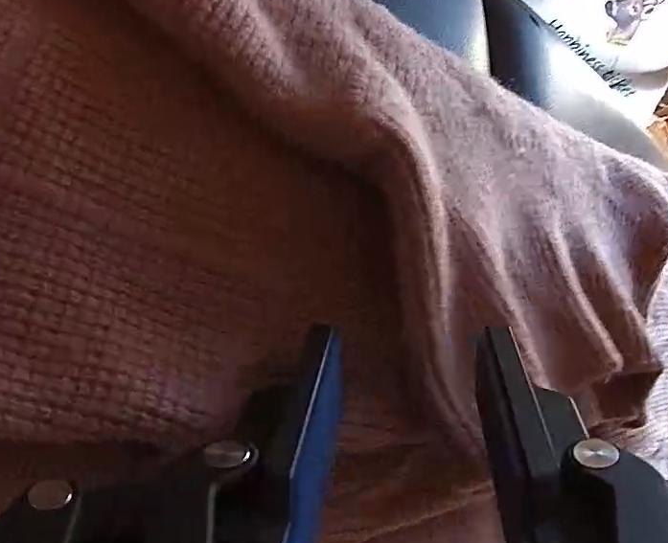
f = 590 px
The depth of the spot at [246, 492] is 8 centimeters.
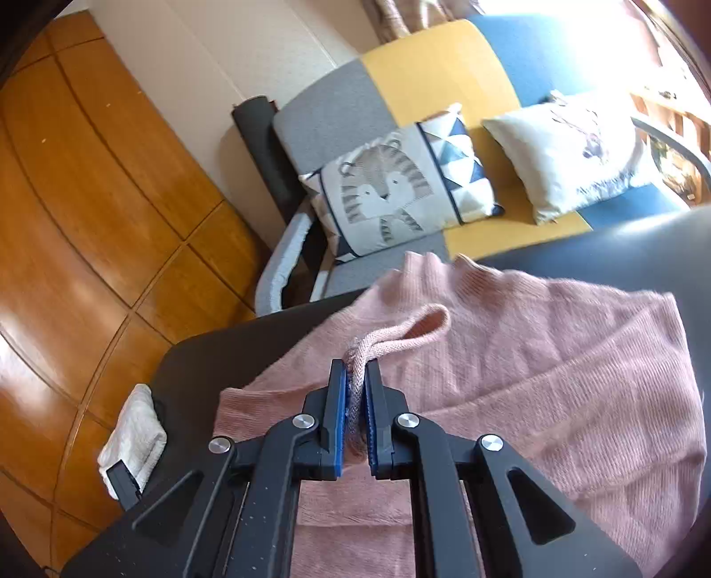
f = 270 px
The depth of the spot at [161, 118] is 88 centimeters.
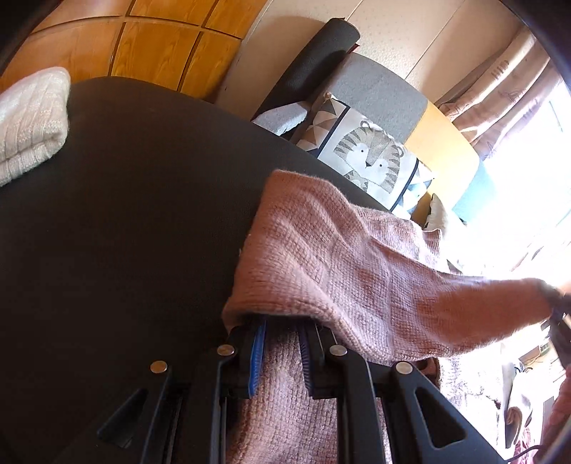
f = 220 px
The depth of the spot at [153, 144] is 20 centimeters.
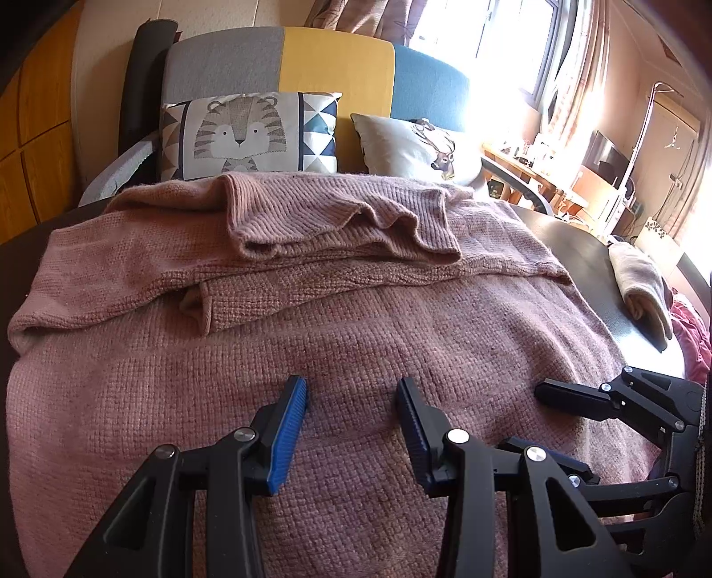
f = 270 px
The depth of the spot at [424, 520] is 8 centimeters.
